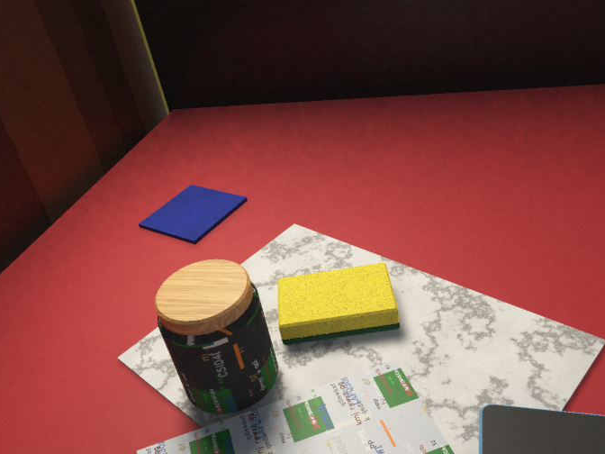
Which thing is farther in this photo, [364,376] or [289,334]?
[289,334]

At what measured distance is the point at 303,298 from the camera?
552 millimetres

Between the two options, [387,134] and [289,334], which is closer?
[289,334]

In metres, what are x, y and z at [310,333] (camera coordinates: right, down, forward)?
(0.007, 0.098, 0.532)

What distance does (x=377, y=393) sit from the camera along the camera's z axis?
466 mm

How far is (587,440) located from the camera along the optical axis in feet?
1.340

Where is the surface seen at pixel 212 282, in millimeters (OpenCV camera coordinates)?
(-73, 44, 460)

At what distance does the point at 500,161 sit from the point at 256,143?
1.217 feet

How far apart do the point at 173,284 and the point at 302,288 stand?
0.471 feet

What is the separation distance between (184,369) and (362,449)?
5.91 inches

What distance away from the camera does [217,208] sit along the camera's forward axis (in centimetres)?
76.3

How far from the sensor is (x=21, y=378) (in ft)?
1.851

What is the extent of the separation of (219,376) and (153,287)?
0.757 feet

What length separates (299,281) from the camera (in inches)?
22.60

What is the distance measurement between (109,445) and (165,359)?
0.311 ft

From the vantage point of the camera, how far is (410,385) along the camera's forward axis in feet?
1.534

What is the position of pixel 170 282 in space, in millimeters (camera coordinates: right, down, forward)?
(-108, 46, 470)

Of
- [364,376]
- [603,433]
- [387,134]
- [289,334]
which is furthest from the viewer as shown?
[387,134]

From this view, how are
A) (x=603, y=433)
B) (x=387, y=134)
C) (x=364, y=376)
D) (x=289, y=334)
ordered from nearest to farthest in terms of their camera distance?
(x=603, y=433) < (x=364, y=376) < (x=289, y=334) < (x=387, y=134)

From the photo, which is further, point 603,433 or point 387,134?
point 387,134

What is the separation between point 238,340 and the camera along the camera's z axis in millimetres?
443

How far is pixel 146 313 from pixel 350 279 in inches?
8.88

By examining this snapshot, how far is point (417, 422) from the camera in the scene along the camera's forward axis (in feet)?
1.439
